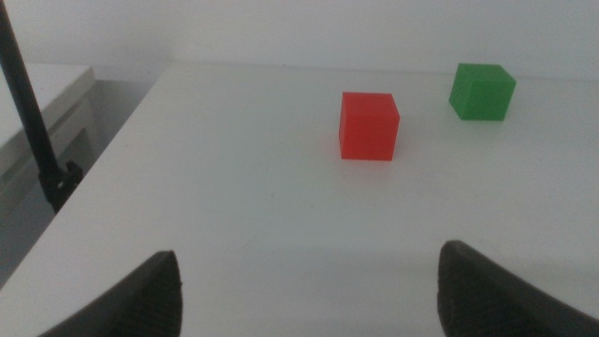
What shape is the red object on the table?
A cube
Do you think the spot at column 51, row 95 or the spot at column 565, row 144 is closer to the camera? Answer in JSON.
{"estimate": "spot at column 565, row 144"}
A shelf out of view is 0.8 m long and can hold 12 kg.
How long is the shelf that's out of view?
0.8 m
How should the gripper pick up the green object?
Close the fingers evenly on two opposite sides, then lift it straight up.
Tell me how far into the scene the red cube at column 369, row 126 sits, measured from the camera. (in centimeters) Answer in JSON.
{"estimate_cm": 40.4}
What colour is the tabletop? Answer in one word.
White
